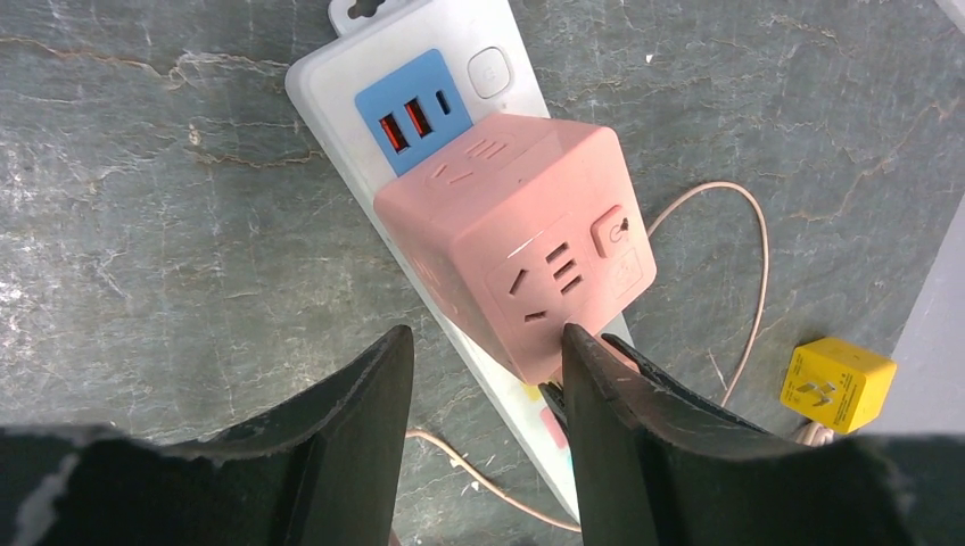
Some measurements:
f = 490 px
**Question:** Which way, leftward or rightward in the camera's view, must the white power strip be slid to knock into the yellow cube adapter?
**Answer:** rightward

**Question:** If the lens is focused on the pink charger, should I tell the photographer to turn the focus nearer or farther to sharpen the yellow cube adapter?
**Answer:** farther

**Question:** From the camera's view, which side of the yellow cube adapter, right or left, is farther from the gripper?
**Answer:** right

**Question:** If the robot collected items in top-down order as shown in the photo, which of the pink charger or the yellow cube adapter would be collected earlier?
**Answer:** the pink charger

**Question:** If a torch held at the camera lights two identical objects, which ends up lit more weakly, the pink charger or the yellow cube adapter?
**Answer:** the yellow cube adapter

